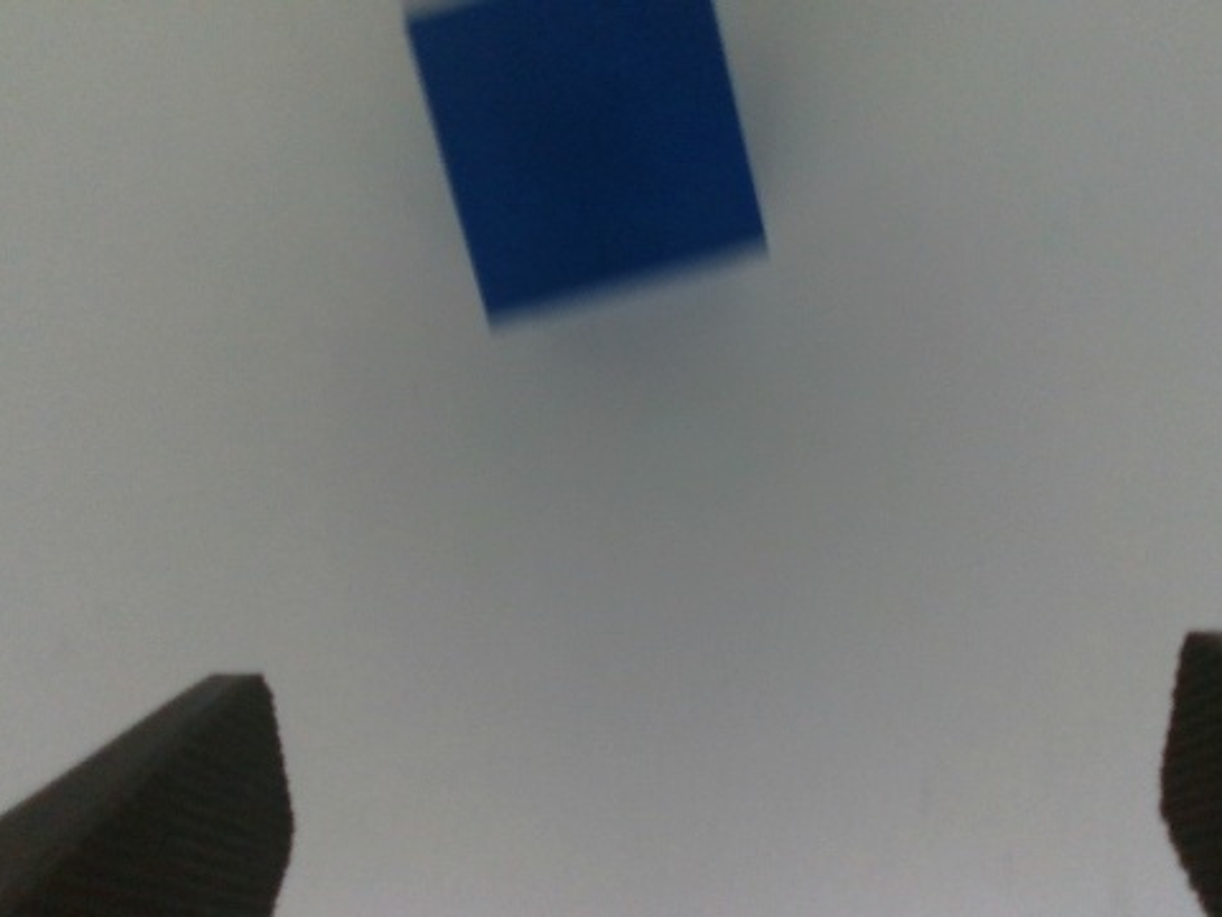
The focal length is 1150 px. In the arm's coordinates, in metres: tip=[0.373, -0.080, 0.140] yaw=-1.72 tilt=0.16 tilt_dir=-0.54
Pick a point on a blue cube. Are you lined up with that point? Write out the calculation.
Blue cube: pixel (586, 154)
Where the gripper would land: (654, 469)
Gap right in the image ≈ -0.011 m
Gap up in the image ≈ 0.065 m
Image right, in the arm's axes = (cos(yaw), sin(yaw)) = (cos(-1.72), sin(-1.72)) = (-0.149, -0.989)
Image up, in the arm's axes = (-sin(yaw), cos(yaw)) = (0.989, -0.149)
Move = gap right × image right + gap up × image up = -0.011 × (-0.149, -0.989) + 0.065 × (0.989, -0.149) = (0.066, 0.001) m
Target = tip + move = (0.373, -0.080) + (0.066, 0.001) = (0.439, -0.079) m
Length of the move = √(0.066² + 0.001²) = 0.066 m
Lined up (within 0.02 m)? 0.066 ≥ 0.02, so no
